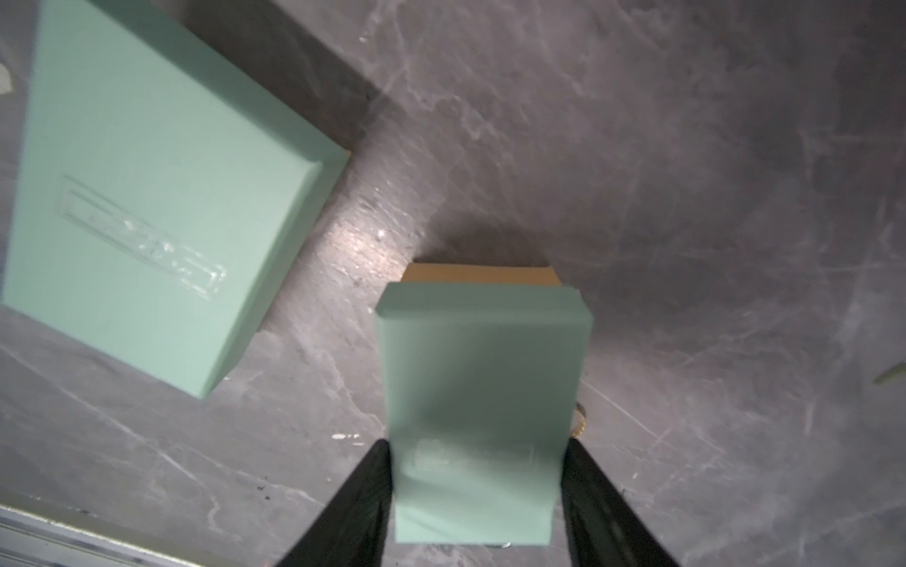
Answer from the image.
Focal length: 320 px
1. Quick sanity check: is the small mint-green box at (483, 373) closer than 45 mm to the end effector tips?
yes
